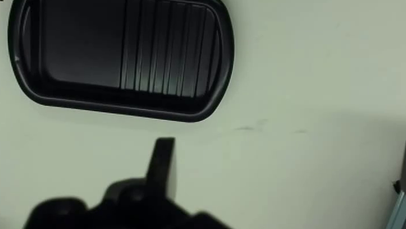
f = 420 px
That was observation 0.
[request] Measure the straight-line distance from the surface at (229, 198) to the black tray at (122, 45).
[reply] 247 millimeters
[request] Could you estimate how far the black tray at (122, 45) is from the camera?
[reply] 502 millimeters
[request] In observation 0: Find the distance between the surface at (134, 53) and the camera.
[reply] 505 millimeters
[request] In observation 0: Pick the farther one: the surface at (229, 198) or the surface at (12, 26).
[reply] the surface at (229, 198)
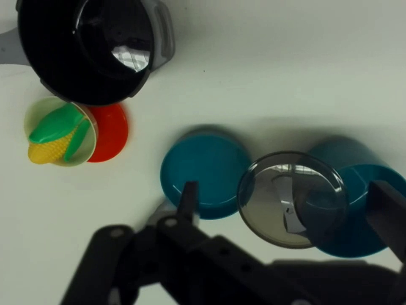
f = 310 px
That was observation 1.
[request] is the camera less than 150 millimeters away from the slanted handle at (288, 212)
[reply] no
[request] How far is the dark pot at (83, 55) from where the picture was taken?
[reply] 341 millimeters
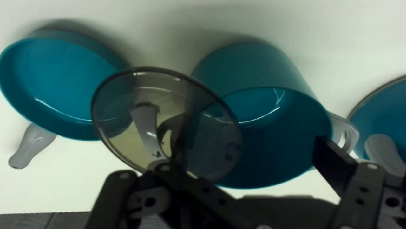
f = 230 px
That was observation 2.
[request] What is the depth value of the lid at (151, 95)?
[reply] 144 millimeters
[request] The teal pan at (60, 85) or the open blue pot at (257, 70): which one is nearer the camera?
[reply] the open blue pot
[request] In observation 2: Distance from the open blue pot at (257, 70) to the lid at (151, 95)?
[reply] 73 millimeters
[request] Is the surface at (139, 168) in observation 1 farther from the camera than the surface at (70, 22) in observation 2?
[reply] yes
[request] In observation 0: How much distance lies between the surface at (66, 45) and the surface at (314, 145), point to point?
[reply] 333 millimeters
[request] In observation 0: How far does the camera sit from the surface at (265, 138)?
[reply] 543 millimeters
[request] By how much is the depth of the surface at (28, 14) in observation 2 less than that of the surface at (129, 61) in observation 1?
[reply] 160 millimeters
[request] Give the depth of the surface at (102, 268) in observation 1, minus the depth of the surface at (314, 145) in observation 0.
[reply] -451 millimeters
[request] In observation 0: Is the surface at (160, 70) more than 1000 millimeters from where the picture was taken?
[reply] no
